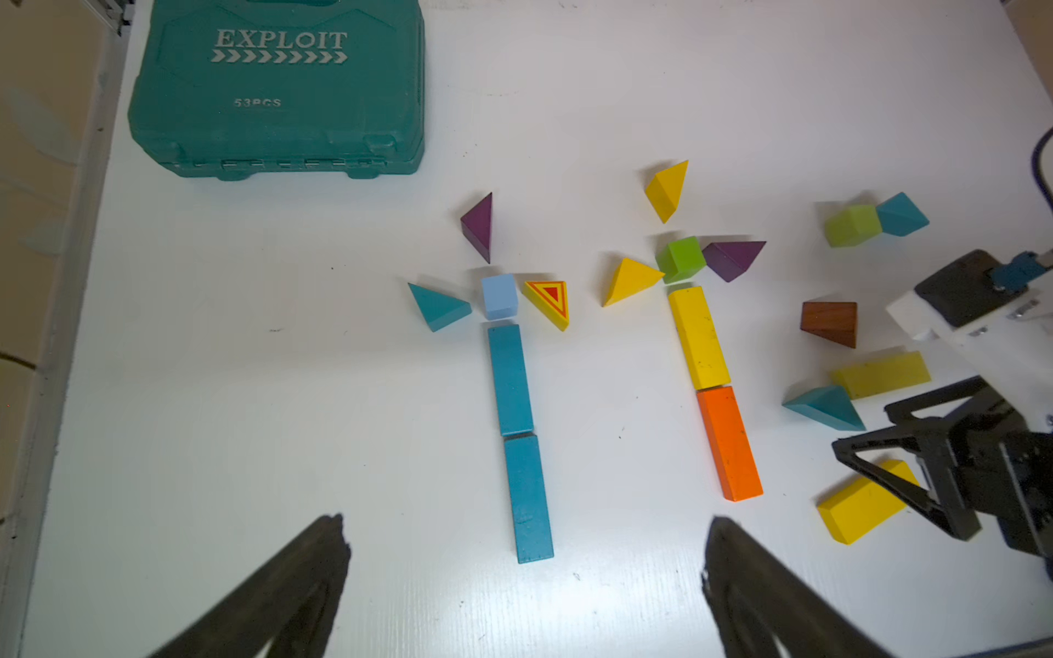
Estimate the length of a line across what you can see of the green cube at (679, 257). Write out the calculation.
Actual span ~ 3.7 cm
Edge pixels: (673, 241), (687, 279)
Span in pixels = sqrt((687 - 673)**2 + (279 - 241)**2) = 40 px
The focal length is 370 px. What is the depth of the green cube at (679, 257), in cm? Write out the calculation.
Depth = focal length * actual span / span in pixels = 370 * 3.7 / 40 = 34.2 cm
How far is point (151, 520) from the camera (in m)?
0.292
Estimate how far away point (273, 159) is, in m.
0.338
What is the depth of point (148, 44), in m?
0.332
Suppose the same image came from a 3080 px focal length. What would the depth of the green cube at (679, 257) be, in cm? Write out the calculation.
Depth = focal length * actual span / span in pixels = 3080 * 3.7 / 40 = 284.9 cm
